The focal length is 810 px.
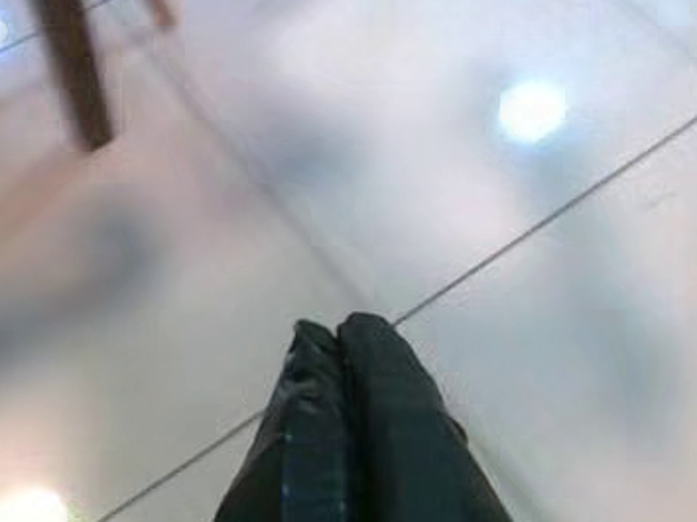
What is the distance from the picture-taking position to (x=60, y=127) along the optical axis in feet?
2.830

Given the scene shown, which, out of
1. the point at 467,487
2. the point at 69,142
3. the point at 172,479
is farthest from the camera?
the point at 69,142

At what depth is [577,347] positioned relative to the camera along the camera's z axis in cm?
84.8

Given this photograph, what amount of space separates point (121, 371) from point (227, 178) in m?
0.243

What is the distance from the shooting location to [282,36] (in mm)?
971

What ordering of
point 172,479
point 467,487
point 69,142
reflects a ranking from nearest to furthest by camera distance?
point 467,487 → point 172,479 → point 69,142

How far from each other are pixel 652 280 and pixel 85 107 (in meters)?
0.625

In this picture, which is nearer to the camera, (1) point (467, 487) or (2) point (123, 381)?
(1) point (467, 487)

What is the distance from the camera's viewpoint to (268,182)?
87.6cm

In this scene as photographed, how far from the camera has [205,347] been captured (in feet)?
2.577

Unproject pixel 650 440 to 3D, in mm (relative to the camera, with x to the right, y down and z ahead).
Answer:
(295, 177, 819)

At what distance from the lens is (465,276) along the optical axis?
864mm

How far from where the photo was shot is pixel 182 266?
81.7cm

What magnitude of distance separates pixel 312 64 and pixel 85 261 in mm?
362

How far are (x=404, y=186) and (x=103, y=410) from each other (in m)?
0.404

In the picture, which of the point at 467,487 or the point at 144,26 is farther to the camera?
the point at 144,26

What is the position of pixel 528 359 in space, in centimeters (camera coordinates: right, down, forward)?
(18.0, 10.1, 83.5)

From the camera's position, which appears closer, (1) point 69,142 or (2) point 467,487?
(2) point 467,487

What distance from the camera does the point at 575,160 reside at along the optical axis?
3.115 feet

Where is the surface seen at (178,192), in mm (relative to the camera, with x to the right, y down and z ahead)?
(-185, -74, 853)

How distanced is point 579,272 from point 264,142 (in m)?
0.370

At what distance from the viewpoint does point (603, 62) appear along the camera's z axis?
102.3 centimetres

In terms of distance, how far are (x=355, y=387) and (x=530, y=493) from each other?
0.744 meters
